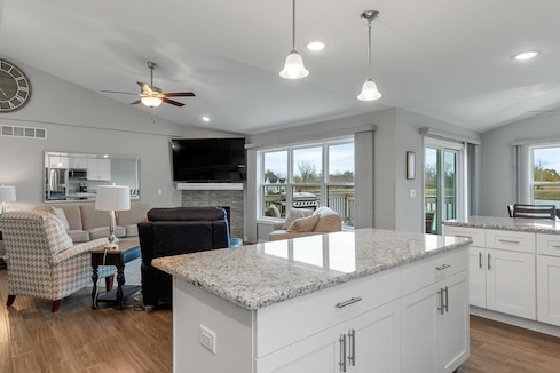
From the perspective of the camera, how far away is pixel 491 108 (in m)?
5.69

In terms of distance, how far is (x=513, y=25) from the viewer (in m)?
2.53

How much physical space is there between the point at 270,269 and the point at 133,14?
2183 millimetres

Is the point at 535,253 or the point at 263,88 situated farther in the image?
the point at 263,88

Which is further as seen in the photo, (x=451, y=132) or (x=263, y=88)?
(x=451, y=132)

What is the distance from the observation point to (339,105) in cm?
528

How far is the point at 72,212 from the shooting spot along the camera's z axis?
6.03m

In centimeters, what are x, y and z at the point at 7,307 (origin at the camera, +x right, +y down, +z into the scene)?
(-276, 123, 340)

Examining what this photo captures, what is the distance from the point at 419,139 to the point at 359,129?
951 millimetres

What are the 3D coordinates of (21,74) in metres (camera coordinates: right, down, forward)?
(-4.37, -1.88, 5.81)

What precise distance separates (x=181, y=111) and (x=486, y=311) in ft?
19.4

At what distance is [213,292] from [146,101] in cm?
398

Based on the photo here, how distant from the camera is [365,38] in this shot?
2772 mm

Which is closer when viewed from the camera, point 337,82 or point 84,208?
point 337,82

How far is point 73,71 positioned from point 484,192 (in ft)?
26.7

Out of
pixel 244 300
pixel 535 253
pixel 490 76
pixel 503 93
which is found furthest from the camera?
pixel 503 93

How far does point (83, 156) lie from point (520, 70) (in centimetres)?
687

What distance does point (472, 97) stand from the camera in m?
5.05

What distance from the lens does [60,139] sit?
625 centimetres

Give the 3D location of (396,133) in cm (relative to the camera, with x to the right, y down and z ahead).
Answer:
(168, -76, 492)

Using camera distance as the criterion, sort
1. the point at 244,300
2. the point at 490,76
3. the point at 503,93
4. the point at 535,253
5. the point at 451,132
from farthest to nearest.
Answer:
the point at 451,132 → the point at 503,93 → the point at 490,76 → the point at 535,253 → the point at 244,300

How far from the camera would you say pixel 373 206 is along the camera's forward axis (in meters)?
5.16

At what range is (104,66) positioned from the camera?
17.3 ft
